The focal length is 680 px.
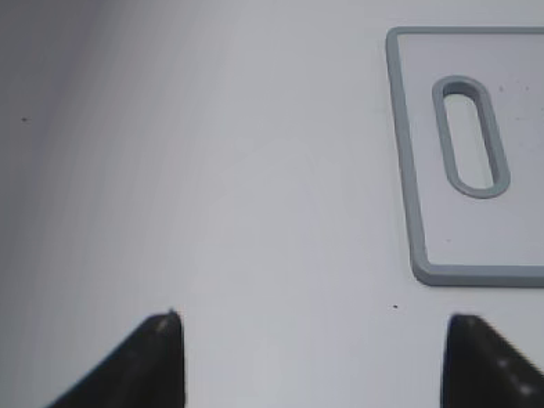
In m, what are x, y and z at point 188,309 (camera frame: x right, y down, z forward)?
(-0.047, 0.059, 0.388)

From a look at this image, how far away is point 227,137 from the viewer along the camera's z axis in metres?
0.47

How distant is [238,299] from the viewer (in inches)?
15.39

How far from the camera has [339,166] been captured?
44.9 centimetres

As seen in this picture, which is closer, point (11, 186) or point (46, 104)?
point (11, 186)

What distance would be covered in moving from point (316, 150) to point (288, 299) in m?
0.12

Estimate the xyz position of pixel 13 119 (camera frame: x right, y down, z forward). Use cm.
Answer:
(-18.1, -5.9, 48.5)

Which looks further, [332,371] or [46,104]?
[46,104]

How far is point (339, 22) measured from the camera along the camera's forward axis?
1.778 ft

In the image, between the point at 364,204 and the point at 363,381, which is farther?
the point at 364,204

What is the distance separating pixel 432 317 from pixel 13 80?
34.6 centimetres

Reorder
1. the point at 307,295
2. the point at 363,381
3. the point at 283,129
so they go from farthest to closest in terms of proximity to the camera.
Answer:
1. the point at 283,129
2. the point at 307,295
3. the point at 363,381

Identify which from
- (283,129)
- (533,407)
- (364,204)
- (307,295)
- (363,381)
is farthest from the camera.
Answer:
(283,129)

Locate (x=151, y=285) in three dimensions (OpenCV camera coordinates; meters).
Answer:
(-0.069, 0.047, 0.398)

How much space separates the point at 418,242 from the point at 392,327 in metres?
0.06

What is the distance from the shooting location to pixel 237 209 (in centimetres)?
43.0

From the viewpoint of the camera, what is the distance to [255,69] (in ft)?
1.67

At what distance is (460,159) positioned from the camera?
44.6 centimetres

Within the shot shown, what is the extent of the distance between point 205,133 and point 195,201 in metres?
0.06

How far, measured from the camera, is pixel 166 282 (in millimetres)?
399

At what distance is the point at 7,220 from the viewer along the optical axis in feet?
1.42

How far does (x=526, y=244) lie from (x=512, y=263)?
17 millimetres

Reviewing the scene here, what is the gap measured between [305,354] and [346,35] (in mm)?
273
